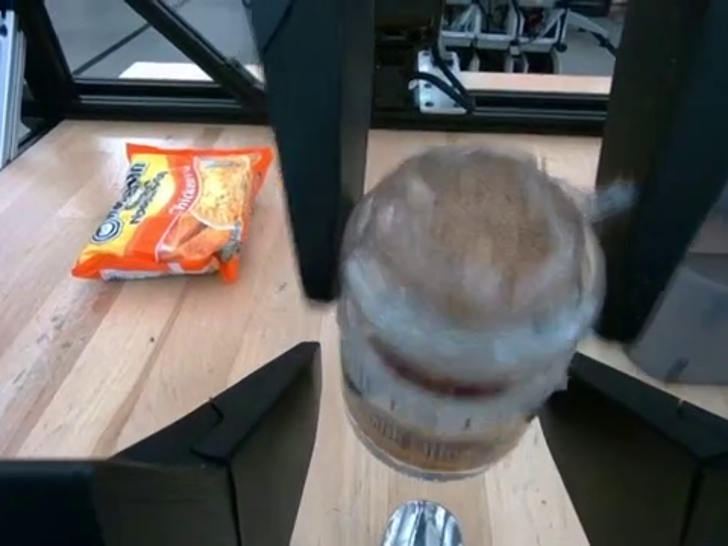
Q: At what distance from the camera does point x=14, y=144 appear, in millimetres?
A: Roughly 476 millimetres.
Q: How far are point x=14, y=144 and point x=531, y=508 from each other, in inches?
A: About 21 inches, straight-line.
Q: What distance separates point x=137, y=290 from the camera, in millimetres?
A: Roughly 338 millimetres from the viewpoint.
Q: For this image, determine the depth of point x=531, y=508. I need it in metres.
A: Approximately 0.22 metres.
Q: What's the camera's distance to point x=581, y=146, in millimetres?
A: I'd say 495 millimetres.
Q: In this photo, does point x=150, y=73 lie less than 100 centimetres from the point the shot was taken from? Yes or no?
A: yes
